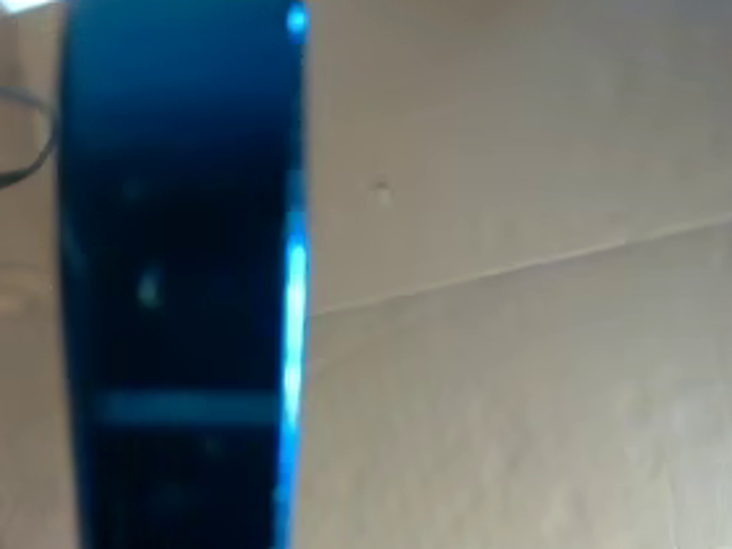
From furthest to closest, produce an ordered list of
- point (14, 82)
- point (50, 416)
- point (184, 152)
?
point (14, 82) > point (50, 416) > point (184, 152)

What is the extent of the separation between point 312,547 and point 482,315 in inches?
12.24

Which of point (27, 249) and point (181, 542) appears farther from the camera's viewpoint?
point (27, 249)

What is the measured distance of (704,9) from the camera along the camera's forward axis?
93.6cm

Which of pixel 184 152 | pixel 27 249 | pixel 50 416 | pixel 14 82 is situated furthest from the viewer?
pixel 14 82

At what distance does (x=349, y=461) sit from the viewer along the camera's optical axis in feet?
3.03

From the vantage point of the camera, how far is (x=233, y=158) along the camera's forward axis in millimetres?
45

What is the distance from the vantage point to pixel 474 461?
3.041 ft

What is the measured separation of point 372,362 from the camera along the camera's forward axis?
3.036 ft

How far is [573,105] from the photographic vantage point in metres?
0.93

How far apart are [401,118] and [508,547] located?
0.47m

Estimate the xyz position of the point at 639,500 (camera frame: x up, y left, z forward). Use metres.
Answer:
(-0.238, -0.279, 0.931)

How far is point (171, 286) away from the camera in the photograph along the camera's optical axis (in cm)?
4.5

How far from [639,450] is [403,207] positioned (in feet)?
1.15

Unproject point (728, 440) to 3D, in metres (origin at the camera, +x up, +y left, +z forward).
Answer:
(-0.173, -0.363, 0.932)

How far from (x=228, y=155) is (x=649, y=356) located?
93.8 centimetres

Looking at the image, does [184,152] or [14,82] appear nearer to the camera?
[184,152]

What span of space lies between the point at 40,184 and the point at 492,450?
57.2cm

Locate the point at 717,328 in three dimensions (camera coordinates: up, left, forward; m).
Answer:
(-0.057, -0.348, 0.931)

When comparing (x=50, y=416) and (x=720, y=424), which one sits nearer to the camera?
(x=50, y=416)

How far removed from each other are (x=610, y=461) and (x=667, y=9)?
18.13 inches

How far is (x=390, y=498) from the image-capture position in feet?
3.03

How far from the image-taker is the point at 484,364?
929mm
